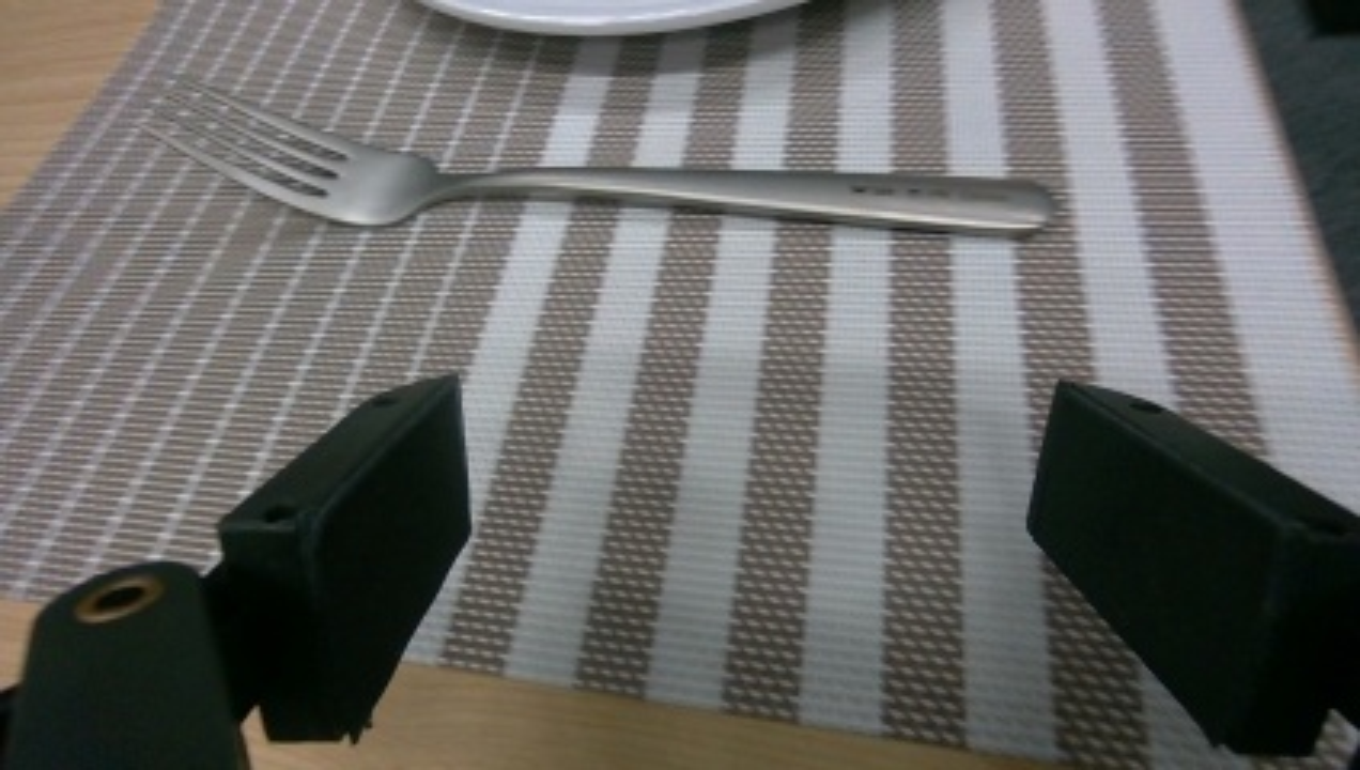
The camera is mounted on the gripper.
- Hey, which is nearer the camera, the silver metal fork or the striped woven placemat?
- the striped woven placemat
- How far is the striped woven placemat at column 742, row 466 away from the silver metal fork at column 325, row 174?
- about 13.2 cm
